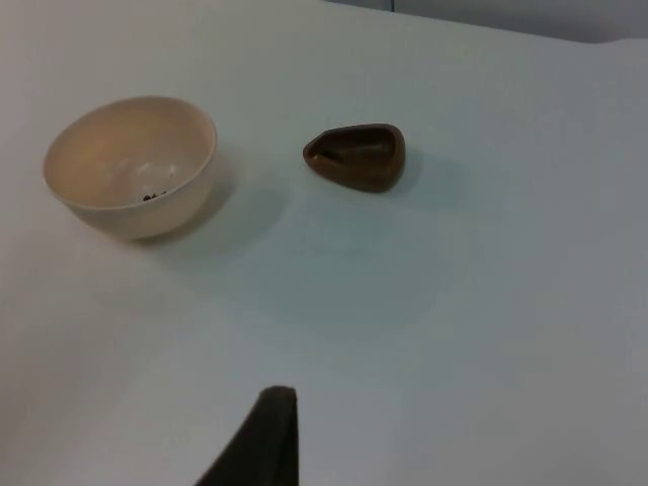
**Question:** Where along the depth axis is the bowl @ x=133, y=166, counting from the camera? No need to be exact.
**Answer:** The bowl @ x=133, y=166 sits about 59 centimetres away.

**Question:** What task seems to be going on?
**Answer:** A gripper seems to be handling small containers on a table, perhaps to pour or move their contents.

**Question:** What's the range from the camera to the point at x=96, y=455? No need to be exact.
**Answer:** Its depth is about 42 centimetres.

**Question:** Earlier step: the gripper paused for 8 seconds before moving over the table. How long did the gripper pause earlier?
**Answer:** 8 seconds

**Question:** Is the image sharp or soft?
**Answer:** Soft

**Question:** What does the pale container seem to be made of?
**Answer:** Smooth plastic or ceramic

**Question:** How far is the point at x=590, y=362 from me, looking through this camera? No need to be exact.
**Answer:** Its depth is about 43 centimetres.

